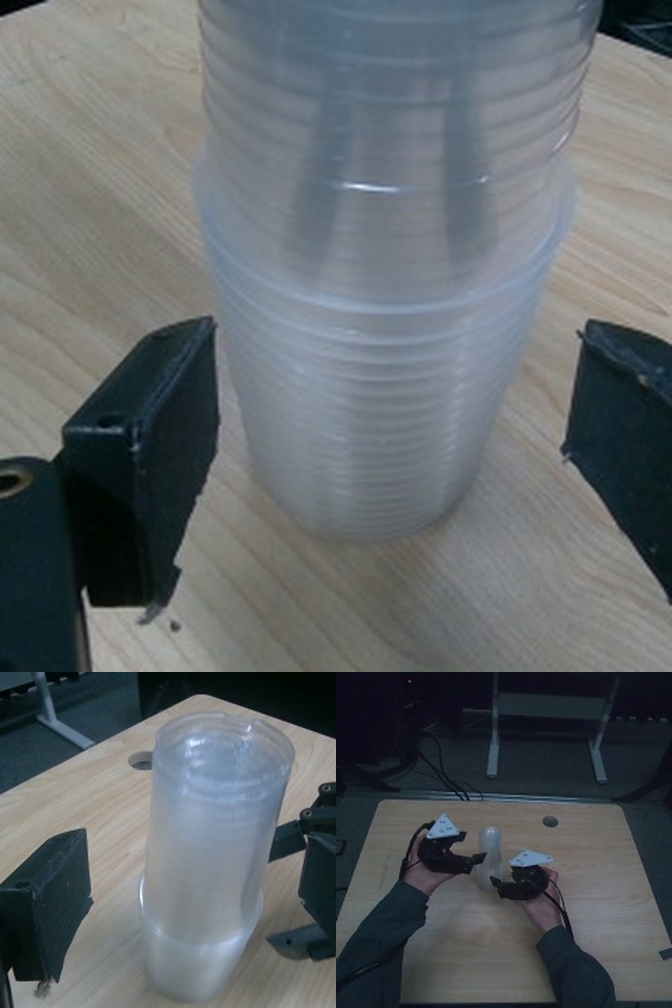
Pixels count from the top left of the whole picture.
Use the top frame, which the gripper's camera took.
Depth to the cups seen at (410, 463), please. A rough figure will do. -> Approx. 142 millimeters.
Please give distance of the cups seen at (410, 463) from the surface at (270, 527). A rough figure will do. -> Approx. 54 millimeters.
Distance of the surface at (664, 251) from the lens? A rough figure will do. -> Approx. 247 millimeters.
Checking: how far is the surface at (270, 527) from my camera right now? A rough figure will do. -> Approx. 173 millimeters.
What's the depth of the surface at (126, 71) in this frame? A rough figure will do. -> Approx. 337 millimeters.
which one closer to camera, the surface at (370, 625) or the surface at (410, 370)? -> The surface at (410, 370).
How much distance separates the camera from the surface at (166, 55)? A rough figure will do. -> Approx. 349 millimeters.
